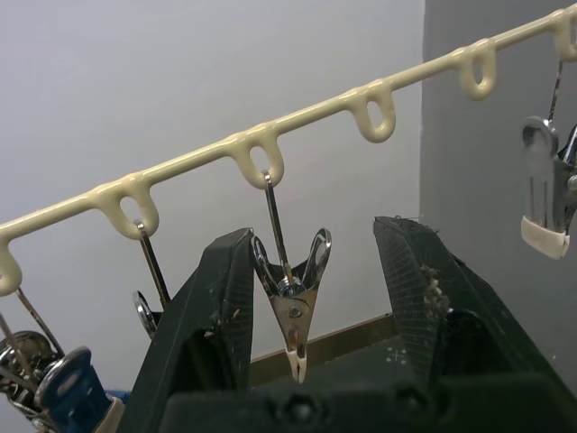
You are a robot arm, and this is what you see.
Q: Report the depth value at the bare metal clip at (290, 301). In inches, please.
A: The bare metal clip at (290, 301) is at a depth of 4.4 inches.
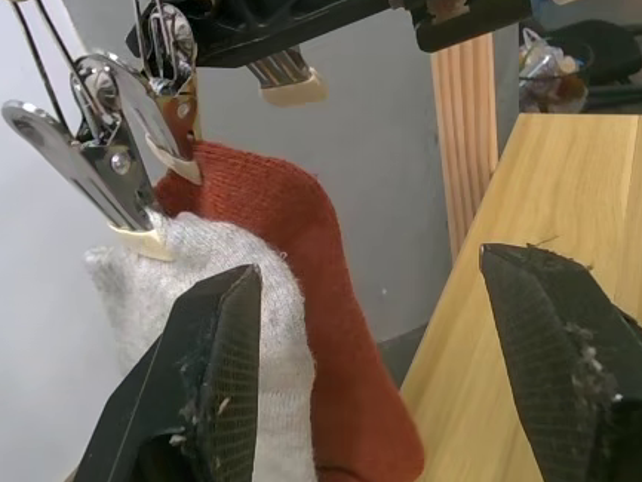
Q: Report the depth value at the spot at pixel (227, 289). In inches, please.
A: The spot at pixel (227, 289) is at a depth of 3.4 inches.
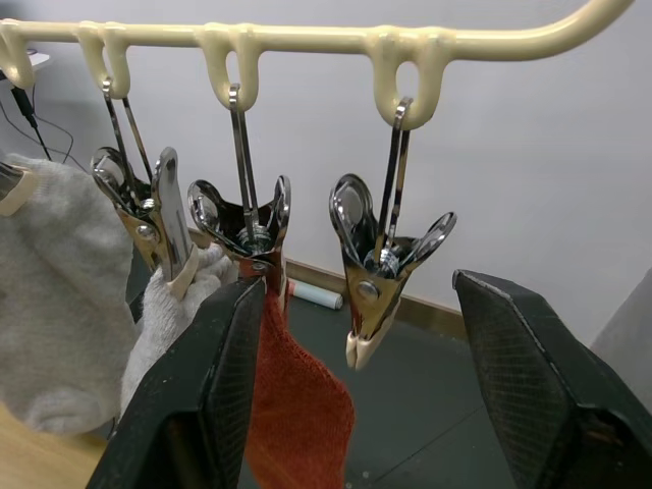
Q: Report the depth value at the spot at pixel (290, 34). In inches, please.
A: The spot at pixel (290, 34) is at a depth of 4.4 inches.
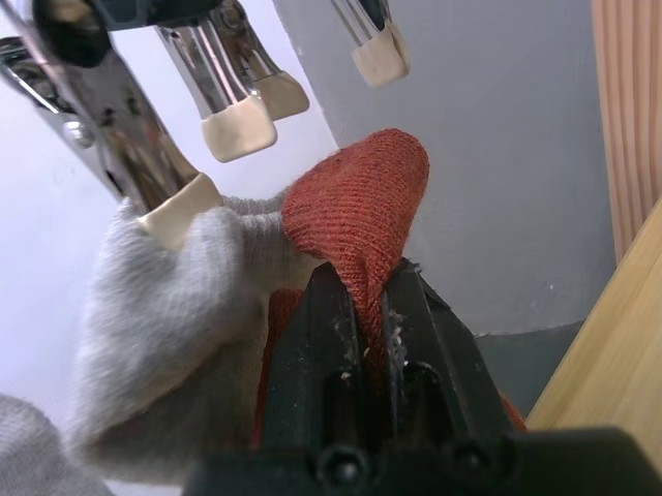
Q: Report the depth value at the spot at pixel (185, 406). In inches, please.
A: The spot at pixel (185, 406) is at a depth of 3.1 inches.
